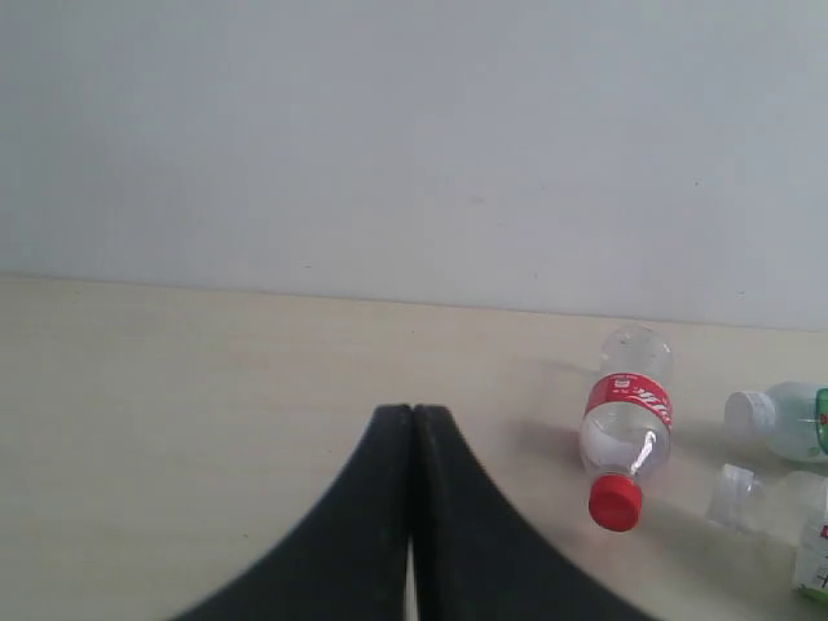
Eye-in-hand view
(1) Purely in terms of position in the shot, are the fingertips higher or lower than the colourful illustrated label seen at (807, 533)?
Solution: In the shot, the fingertips appear higher than the colourful illustrated label seen at (807, 533).
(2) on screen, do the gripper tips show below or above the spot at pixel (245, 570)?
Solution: In the image, the gripper tips are above the spot at pixel (245, 570).
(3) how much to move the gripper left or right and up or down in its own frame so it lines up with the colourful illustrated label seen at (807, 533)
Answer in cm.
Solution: It's 26.6 cm to the right and 24.0 cm down in the gripper's frame.
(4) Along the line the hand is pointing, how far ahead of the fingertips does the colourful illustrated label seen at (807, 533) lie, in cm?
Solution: It's 24.6 cm.
